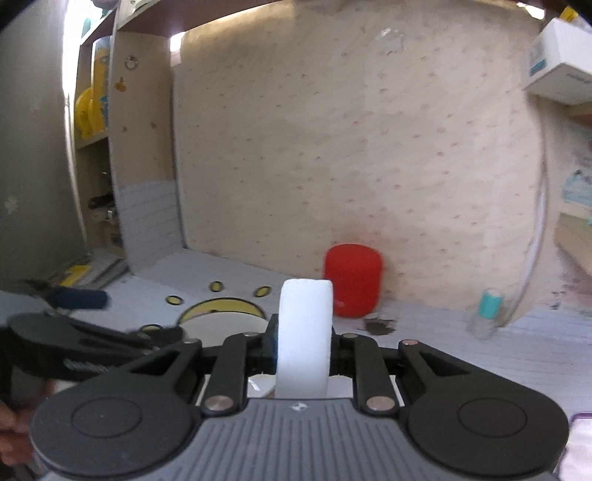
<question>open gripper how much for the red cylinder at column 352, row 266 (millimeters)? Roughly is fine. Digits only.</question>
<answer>80</answer>
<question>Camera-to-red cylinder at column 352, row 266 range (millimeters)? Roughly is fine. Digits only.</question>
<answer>375</answer>
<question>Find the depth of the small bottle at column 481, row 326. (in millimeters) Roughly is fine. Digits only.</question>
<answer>326</answer>
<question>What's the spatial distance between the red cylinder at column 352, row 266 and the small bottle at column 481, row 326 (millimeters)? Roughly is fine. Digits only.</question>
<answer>218</answer>
